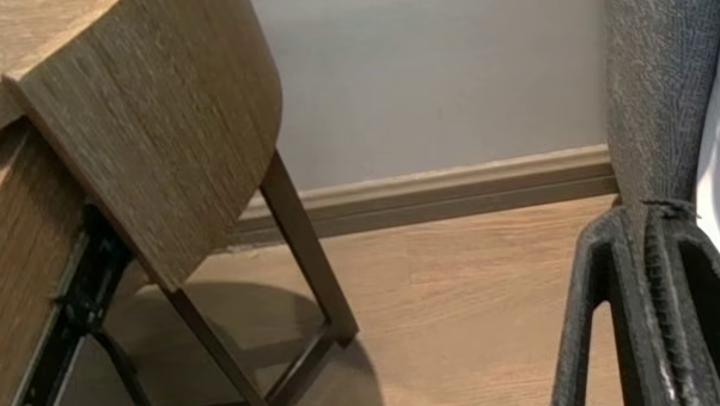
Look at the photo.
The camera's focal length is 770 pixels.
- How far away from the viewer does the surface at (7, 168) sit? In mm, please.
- Approx. 371 millimetres
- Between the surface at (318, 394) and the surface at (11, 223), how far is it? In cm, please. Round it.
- Approx. 66 centimetres
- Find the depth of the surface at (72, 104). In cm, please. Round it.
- Approx. 37 centimetres
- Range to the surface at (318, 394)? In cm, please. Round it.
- Approx. 98 centimetres
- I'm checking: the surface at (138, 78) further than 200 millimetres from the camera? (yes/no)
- Yes
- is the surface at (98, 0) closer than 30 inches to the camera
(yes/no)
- Yes
